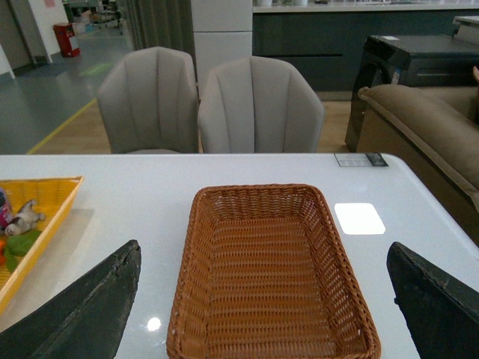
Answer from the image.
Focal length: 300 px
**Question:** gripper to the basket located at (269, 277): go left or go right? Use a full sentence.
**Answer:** Measured against the claw, the basket located at (269, 277) lies right.

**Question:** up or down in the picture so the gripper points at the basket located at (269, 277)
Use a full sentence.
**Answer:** From the wrist cam's viewpoint, getting the tool on the basket located at (269, 277) means going down.

